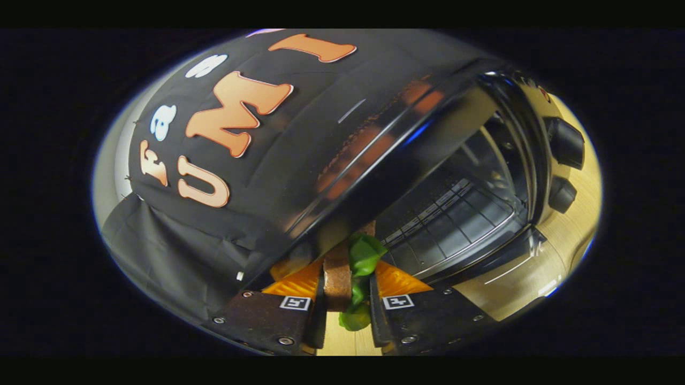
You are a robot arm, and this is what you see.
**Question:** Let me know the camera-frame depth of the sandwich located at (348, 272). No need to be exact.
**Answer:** 99 mm

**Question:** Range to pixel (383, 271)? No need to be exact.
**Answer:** 106 mm

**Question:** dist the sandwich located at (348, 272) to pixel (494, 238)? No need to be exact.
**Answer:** 132 mm

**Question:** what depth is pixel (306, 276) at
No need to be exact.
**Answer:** 103 mm

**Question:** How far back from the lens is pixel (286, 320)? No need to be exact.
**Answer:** 51 mm

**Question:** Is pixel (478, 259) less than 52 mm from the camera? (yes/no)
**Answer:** No

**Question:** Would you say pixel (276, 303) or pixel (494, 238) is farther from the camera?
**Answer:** Pixel (494, 238)

